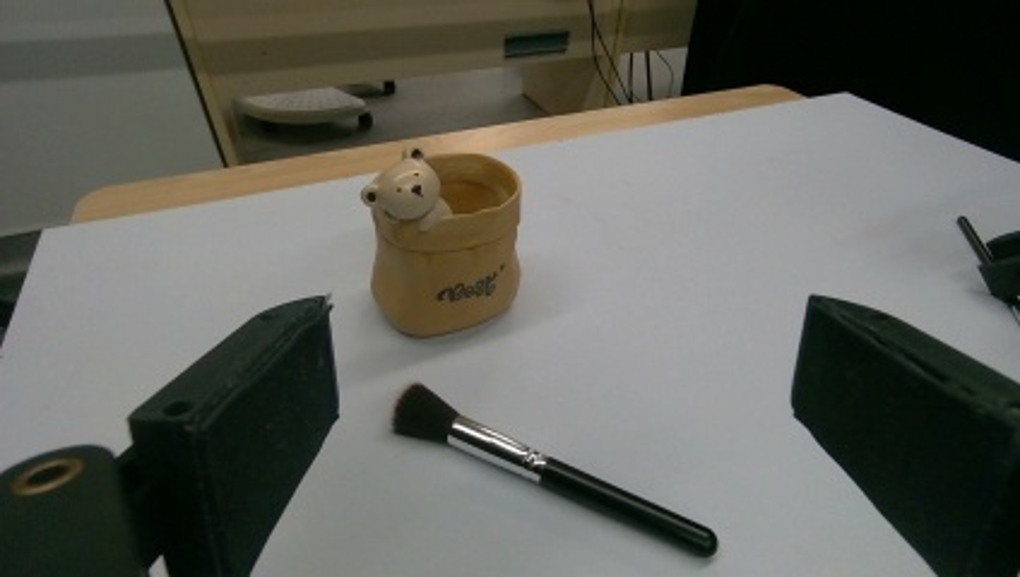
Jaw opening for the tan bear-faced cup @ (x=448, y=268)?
approx. 2.7in
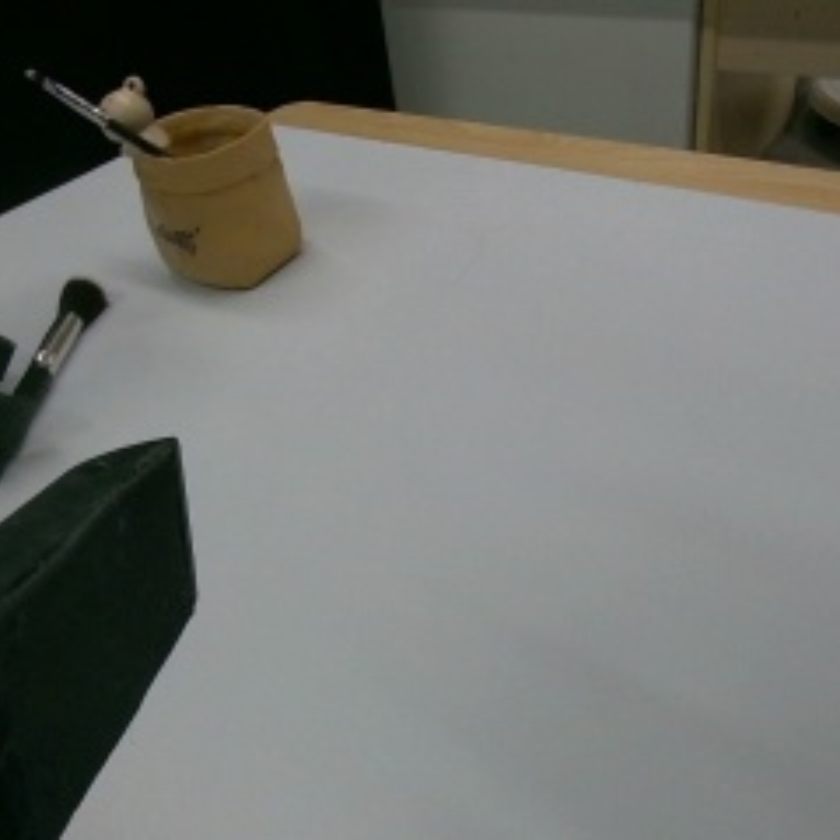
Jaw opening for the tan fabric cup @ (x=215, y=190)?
approx. 2.9in
